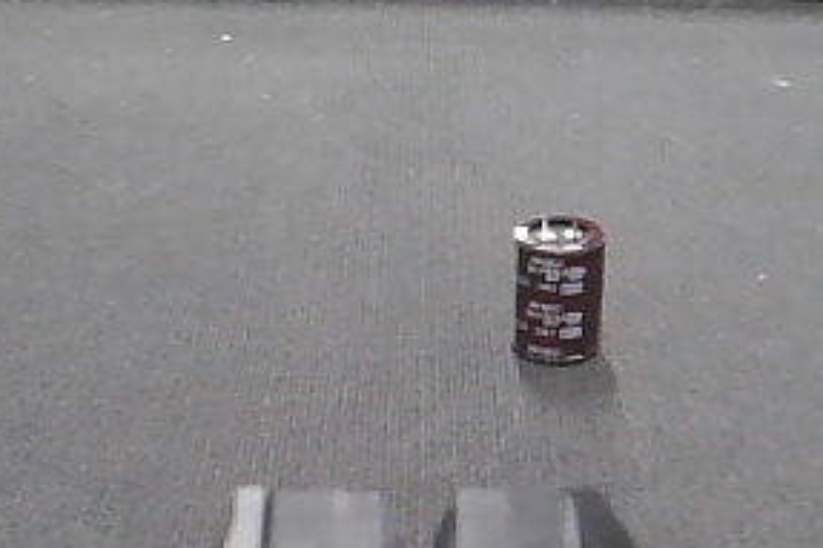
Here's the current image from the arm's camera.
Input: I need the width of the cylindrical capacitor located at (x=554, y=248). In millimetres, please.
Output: 27
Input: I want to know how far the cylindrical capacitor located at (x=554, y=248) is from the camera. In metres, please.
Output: 0.450
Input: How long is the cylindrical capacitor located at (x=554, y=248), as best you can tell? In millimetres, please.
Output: 48
